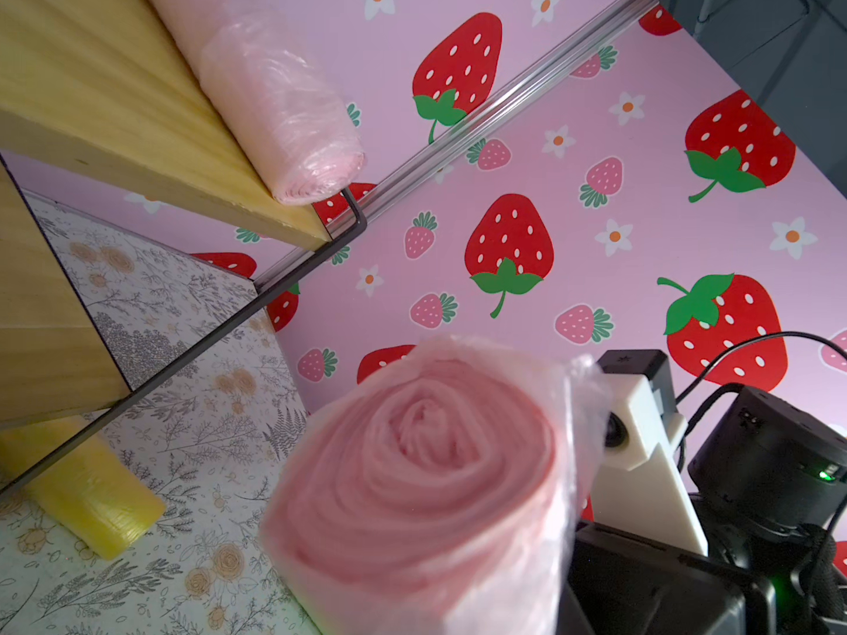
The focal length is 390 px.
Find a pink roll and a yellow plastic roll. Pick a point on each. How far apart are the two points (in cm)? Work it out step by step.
Pink roll: pixel (274, 99), depth ≈ 18.2 cm
Yellow plastic roll: pixel (90, 493), depth ≈ 33.0 cm
Difference in the image plane ≈ 32.4 cm
Depth difference = 33.0 - 18.2 = 14.8 cm
Total distance = √(difference in the image plane² + depth difference²) = √(32.4² + 14.8²) = 35.6 cm
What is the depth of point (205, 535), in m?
0.436
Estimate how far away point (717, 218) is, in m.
0.642
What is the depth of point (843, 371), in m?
0.575
